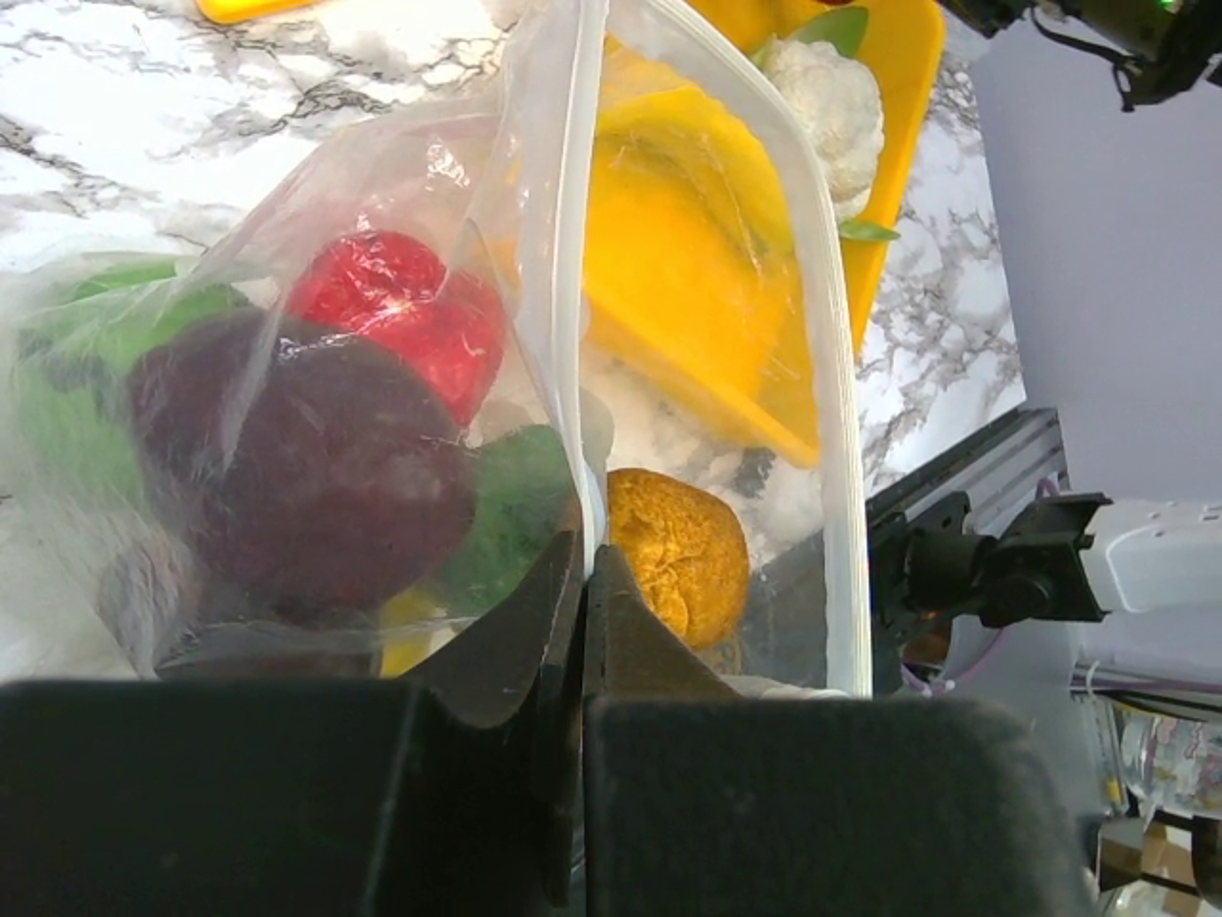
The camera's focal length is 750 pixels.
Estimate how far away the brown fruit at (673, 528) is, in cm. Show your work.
Physical size ~ 5.3 cm
Edges: (639, 469), (732, 630)
Size in pixels = sqrt((732 - 639)**2 + (630 - 469)**2) = 186 px
Depth = focal length * physical size / size in pixels = 750 * 5.3 / 186 = 21.4 cm
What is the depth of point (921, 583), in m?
0.572
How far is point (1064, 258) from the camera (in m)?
0.722
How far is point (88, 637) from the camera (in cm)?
27.2
